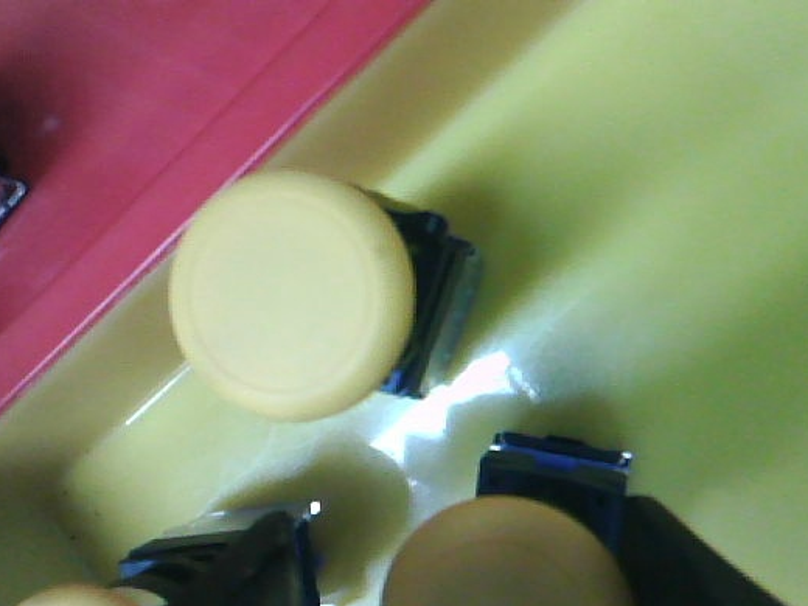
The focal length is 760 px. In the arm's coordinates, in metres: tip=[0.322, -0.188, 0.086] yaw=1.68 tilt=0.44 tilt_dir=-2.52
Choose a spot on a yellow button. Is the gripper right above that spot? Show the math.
Yellow button: pixel (291, 283)
Going straight down, the gripper lands at: (470, 565)
Gap right in the image ≈ -0.024 m
Gap up in the image ≈ 0.043 m
Image right, in the arm's axes = (cos(yaw), sin(yaw)) = (cos(1.68), sin(1.68)) = (-0.109, 0.994)
Image up, in the arm's axes = (-sin(yaw), cos(yaw)) = (-0.994, -0.109)
Move = gap right * image right + gap up * image up = -0.024 * (-0.109, 0.994) + 0.043 * (-0.994, -0.109) = (-0.040, -0.029) m
Goal = tip + move = (0.322, -0.188) + (-0.040, -0.029) = (0.282, -0.217) m
Length of the move = sqrt((-0.040)^2 + (-0.029)^2) = 0.049 m
Lined up (within 0.02 m)? 0.049 >= 0.02, so no
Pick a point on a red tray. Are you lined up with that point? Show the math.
Red tray: pixel (125, 107)
Going straight down, the gripper lands at: (470, 565)
Gap right in the image ≈ -0.105 m
Gap up in the image ≈ 0.101 m
Image right, in the arm's axes = (cos(yaw), sin(yaw)) = (cos(1.68), sin(1.68)) = (-0.109, 0.994)
Image up, in the arm's axes = (-sin(yaw), cos(yaw)) = (-0.994, -0.109)
Move = gap right * image right + gap up * image up = -0.105 * (-0.109, 0.994) + 0.101 * (-0.994, -0.109) = (-0.089, -0.115) m
Goal = tip + move = (0.322, -0.188) + (-0.089, -0.115) = (0.233, -0.303) m
Length of the move = sqrt((-0.089)^2 + (-0.115)^2) = 0.145 m
Lined up (within 0.02 m)? 0.145 >= 0.02, so no
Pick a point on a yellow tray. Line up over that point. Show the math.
Yellow tray: pixel (701, 190)
Going straight down, the gripper lands at: (470, 565)
Gap right in the image ≈ 0.041 m
Gap up in the image ≈ 0.069 m
Image right, in the arm's axes = (cos(yaw), sin(yaw)) = (cos(1.68), sin(1.68)) = (-0.109, 0.994)
Image up, in the arm's axes = (-sin(yaw), cos(yaw)) = (-0.994, -0.109)
Move = gap right * image right + gap up * image up = 0.041 * (-0.109, 0.994) + 0.069 * (-0.994, -0.109) = (-0.073, 0.033) m
Goal = tip + move = (0.322, -0.188) + (-0.073, 0.033) = (0.249, -0.155) m
Length of the move = sqrt((-0.073)^2 + 0.033^2) = 0.080 m
Lined up already (within 0.02 m)? 0.080 >= 0.02, so no
